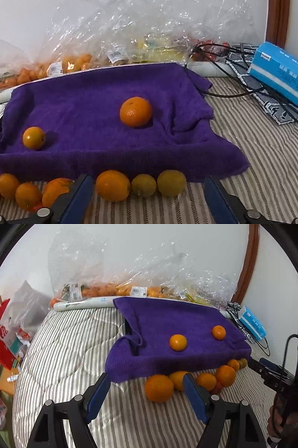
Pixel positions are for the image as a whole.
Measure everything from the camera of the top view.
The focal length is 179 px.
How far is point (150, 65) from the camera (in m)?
0.314
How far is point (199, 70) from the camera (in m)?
0.329
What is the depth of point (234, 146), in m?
0.183
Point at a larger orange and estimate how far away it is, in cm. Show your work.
Location: (136, 111)
Opposite edges: (118, 112), (152, 112)
Size in pixels = 152 − 118 = 34 px
Real size ≈ 4.4 cm
Distance from the camera = focal length × real size / size in pixels = 179 × 4.4 / 34 = 23.2 cm
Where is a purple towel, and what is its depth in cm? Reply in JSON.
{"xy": [98, 118], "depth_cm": 26.2}
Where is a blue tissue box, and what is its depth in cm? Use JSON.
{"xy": [289, 77], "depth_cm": 22.1}
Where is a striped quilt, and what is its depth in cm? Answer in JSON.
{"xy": [275, 164], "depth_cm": 17.9}
